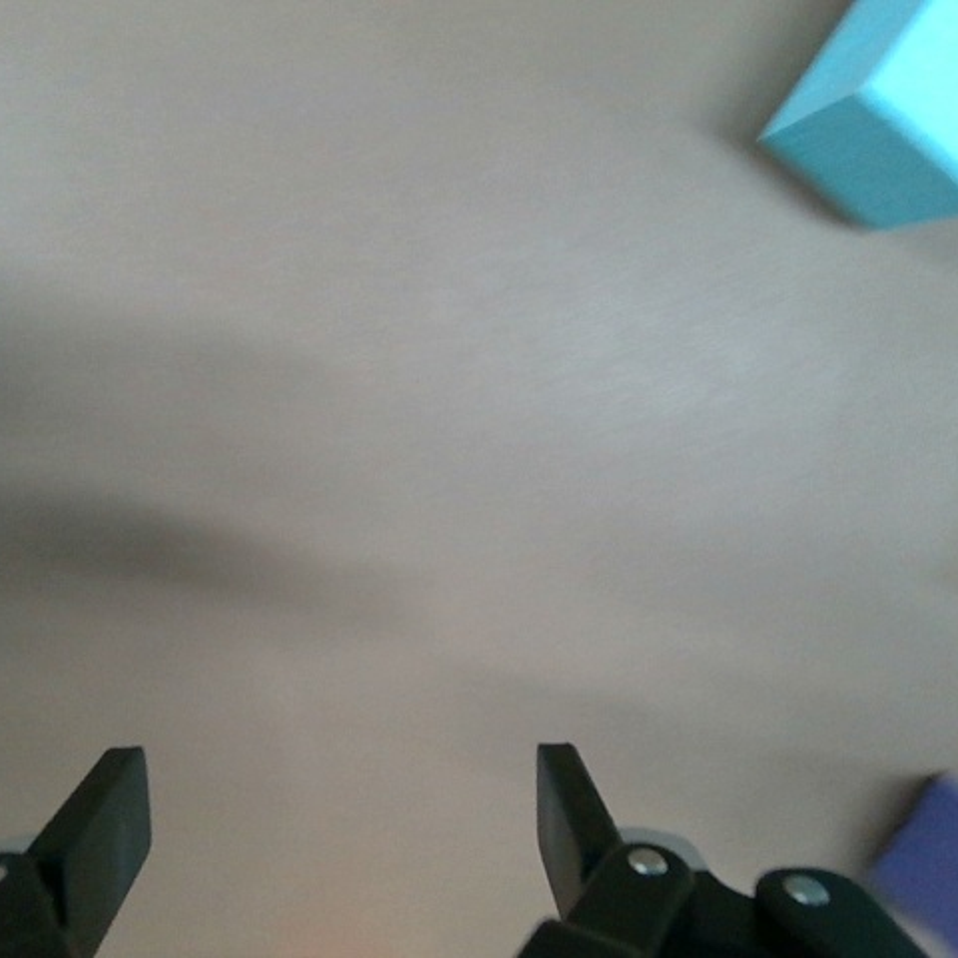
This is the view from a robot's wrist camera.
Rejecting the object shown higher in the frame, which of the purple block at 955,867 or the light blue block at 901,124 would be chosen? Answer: The purple block
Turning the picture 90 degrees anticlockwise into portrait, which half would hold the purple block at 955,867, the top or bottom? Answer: Top
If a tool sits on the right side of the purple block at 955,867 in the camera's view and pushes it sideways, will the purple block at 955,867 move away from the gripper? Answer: No
